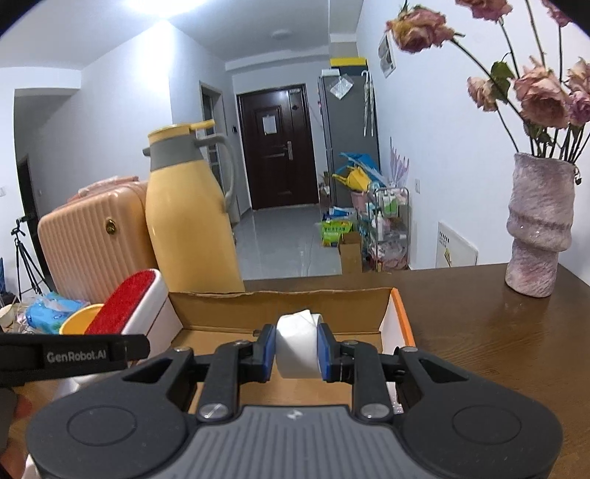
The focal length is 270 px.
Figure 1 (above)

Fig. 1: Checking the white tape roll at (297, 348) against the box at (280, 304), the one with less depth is the white tape roll.
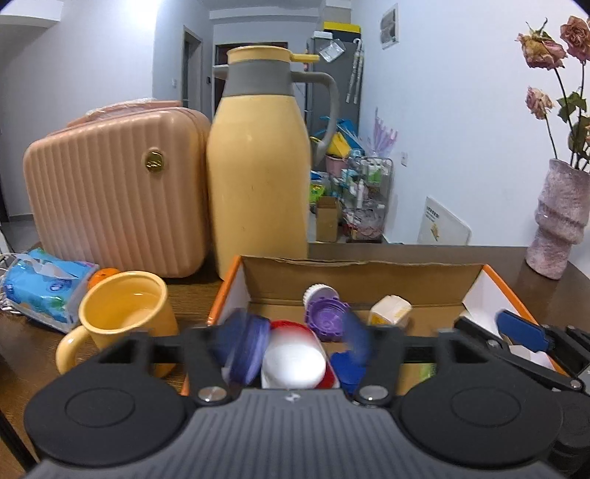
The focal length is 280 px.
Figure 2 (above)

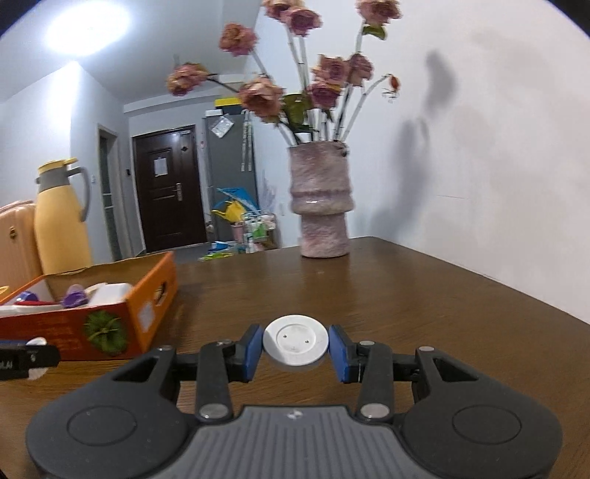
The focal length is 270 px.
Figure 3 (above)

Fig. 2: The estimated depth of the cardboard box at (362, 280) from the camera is 32.9cm.
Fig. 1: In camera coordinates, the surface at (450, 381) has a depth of 6.9cm.
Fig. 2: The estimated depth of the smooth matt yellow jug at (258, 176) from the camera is 31.5cm.
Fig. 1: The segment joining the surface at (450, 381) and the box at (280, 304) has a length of 30.0cm.
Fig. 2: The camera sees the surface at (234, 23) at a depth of 333.3cm.
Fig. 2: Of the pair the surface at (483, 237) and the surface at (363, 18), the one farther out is the surface at (363, 18).
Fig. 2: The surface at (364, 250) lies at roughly 48.5cm from the camera.
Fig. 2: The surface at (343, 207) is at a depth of 223.8cm.
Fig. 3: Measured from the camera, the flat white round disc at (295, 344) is 12.8cm away.
